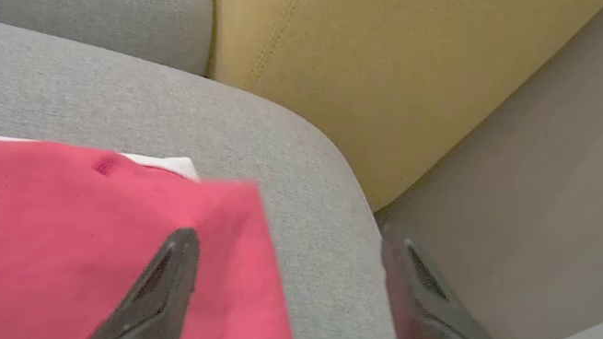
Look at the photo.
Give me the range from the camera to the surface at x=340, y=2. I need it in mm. ~390 mm
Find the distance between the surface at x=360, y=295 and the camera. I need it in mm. ~281 mm
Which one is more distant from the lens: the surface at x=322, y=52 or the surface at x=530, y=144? The surface at x=530, y=144
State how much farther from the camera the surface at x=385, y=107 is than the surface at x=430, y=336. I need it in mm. ~392 mm
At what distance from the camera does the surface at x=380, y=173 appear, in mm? ~553 mm
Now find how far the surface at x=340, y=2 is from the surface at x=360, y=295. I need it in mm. ~243 mm
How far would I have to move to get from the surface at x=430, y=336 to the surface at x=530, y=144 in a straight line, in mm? ~475 mm
